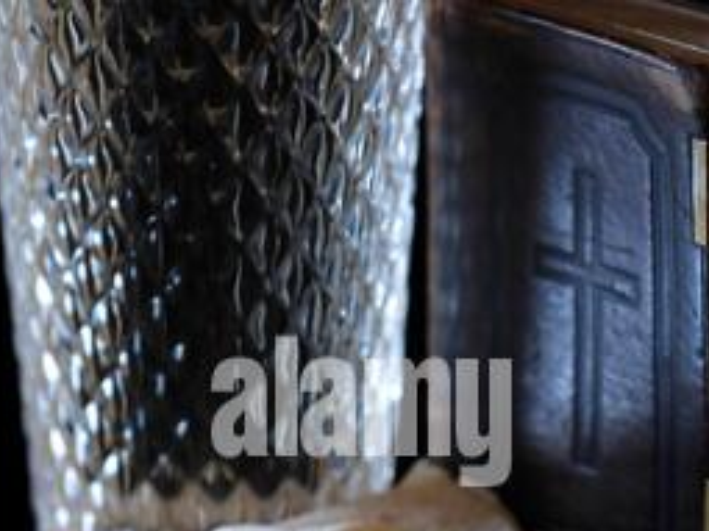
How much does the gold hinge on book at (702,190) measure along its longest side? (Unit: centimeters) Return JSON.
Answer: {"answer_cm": 2.2}
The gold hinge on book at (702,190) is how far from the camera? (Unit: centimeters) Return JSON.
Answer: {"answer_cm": 92.0}
